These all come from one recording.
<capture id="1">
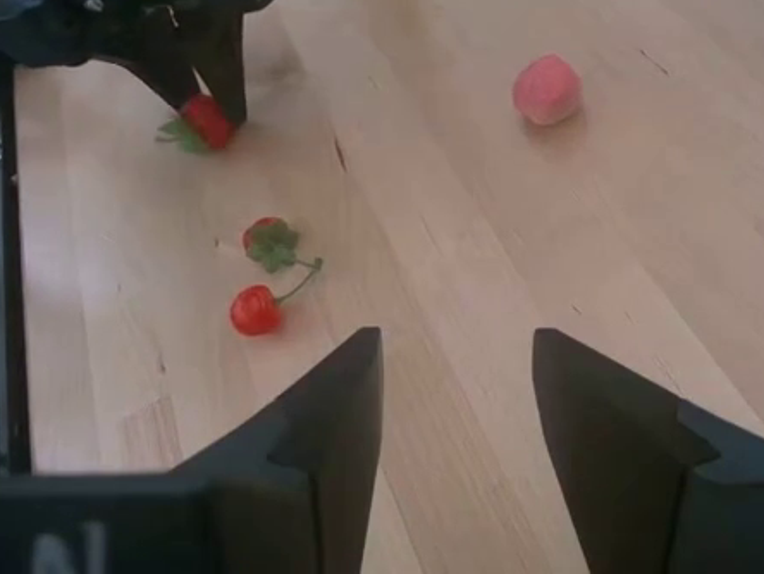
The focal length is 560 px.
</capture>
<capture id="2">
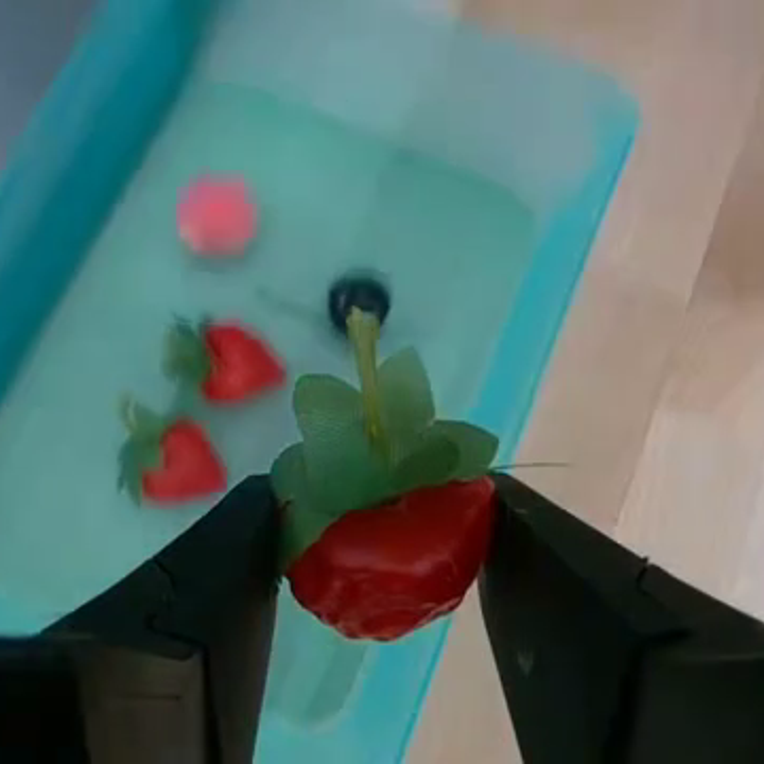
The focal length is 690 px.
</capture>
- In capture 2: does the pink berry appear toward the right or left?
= left
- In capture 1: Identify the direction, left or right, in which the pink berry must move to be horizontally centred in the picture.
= left
